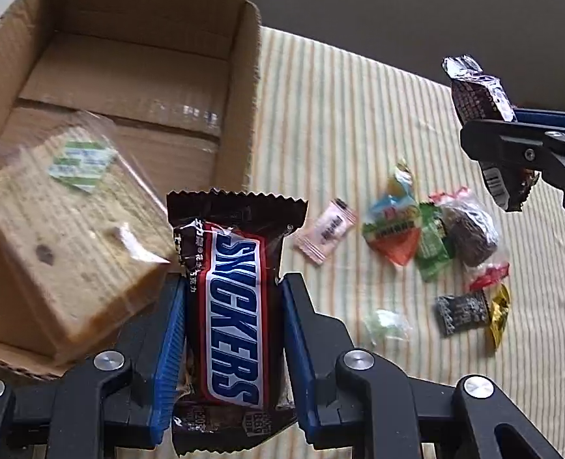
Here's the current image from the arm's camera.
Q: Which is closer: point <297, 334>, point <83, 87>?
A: Depth-wise, of point <297, 334> and point <83, 87>, the nearer is point <297, 334>.
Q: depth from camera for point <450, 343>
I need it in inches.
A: From the viewpoint of this photo, point <450, 343> is 10.3 in away.
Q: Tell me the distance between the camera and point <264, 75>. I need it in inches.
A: The photo places point <264, 75> at a depth of 12.0 in.
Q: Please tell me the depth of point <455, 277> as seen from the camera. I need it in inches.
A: The photo places point <455, 277> at a depth of 11.3 in.
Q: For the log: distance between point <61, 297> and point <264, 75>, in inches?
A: The distance separating point <61, 297> and point <264, 75> is roughly 9.0 in.
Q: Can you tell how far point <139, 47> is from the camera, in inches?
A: Along the camera's viewing axis, point <139, 47> is 10.9 in out.
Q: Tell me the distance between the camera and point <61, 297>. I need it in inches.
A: Looking through the camera, point <61, 297> is about 6.4 in away.
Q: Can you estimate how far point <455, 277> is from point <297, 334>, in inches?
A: A straight line from point <297, 334> to point <455, 277> would be 9.2 in long.
